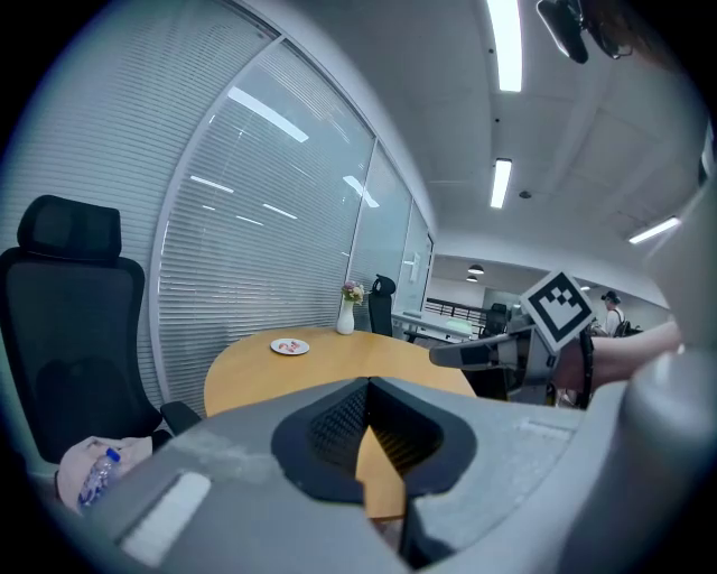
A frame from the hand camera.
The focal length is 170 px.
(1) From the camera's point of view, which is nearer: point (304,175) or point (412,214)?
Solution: Point (304,175)
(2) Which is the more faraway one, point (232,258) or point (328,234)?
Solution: Point (328,234)
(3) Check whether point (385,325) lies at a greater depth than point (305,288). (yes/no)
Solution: Yes
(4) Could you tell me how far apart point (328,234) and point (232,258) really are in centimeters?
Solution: 59 cm
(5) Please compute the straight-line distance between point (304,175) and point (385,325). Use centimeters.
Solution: 130 cm
